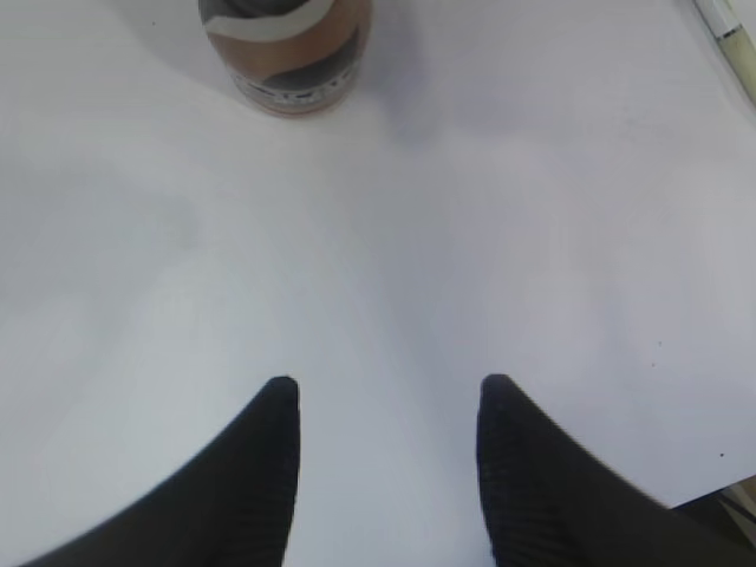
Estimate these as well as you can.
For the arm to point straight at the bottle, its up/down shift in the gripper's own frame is 6.9 centimeters up.
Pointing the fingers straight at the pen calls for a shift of 16.9 centimeters to the right and 7.2 centimeters up.
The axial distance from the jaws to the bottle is 9.3 centimeters.
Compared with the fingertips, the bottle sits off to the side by 3.1 centimeters to the left.
